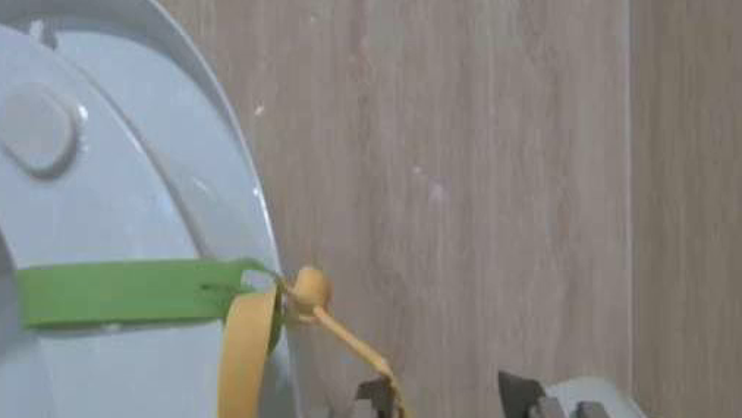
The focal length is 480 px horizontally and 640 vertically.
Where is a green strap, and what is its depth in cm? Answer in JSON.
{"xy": [172, 289], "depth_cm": 20.6}
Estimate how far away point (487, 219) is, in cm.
54.2
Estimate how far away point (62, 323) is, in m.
0.203
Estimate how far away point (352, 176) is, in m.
0.538
